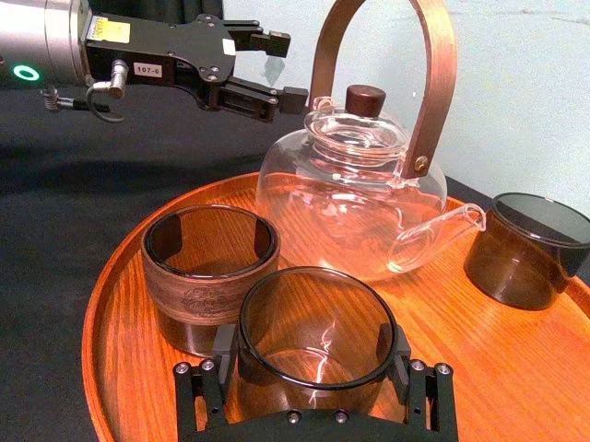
[request] what's the real distance pixel <547, 125> to pixel <221, 361>
Roughly is fine.
[reply] About 39 cm
[request] Check whether the distance from the camera to pixel <309, 145> is below 50 cm.
[reply] Yes
[request] For pixel <555, 358> and pixel <547, 125>, whose distance to the camera is larger?
[reply] Pixel <547, 125>
[request] Give me the depth of pixel <221, 361>. Roughly is fine.
[reply] About 15 cm
[request] In this picture, how far from the camera is pixel <516, 25>? Roughly is fine.
[reply] About 36 cm
[request] how far is pixel <516, 25> from pixel <555, 358> in real life
Roughly is fine.
[reply] About 32 cm
[request] Would you say pixel <154, 113> sits under 100 cm away from the camera?
[reply] Yes
